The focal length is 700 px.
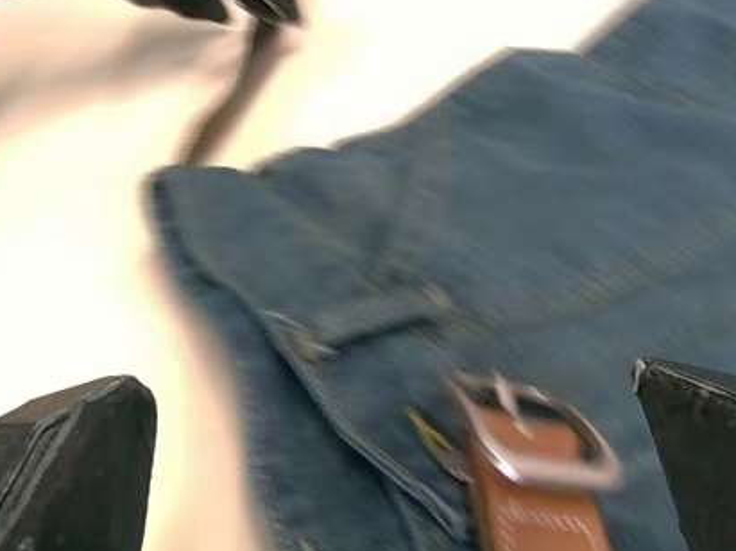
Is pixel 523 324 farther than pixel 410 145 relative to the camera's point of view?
No

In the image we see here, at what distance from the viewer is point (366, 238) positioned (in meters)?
0.252

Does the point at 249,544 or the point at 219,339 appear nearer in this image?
the point at 249,544

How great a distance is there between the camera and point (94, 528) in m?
0.070

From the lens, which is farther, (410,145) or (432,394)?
(410,145)

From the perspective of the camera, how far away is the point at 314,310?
0.215 meters

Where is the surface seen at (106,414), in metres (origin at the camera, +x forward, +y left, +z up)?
(0.079, 0.030, -0.016)

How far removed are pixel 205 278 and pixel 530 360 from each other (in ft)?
0.358

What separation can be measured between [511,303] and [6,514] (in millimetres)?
187

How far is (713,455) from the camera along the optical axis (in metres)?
0.081

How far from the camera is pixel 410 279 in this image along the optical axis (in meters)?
0.231

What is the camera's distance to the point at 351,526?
0.162 meters

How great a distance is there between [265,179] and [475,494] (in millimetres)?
168

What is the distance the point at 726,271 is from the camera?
0.240 meters

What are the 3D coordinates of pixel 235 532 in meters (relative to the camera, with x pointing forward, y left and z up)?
(0.177, 0.034, -0.067)

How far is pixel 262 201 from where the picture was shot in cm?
26.2

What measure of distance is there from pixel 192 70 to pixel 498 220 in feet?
0.720

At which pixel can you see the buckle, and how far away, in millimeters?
[530, 430], 163 millimeters
